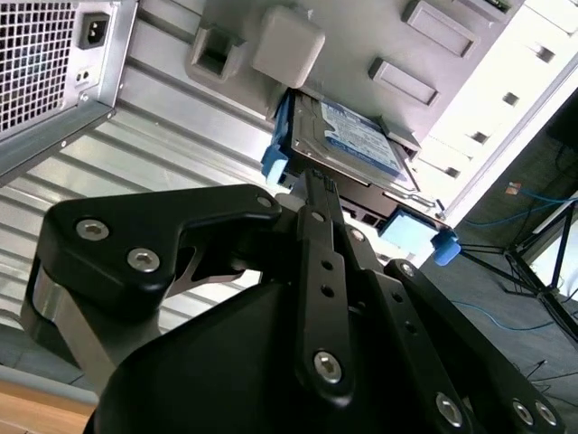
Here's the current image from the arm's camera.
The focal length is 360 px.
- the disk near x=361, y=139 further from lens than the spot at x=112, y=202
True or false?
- true
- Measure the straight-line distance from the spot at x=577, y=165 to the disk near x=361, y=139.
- approximately 132.4 centimeters
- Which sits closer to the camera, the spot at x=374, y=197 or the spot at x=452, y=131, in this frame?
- the spot at x=374, y=197
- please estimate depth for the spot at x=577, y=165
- approximately 119.0 centimeters
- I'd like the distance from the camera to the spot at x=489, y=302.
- approximately 151.9 centimeters
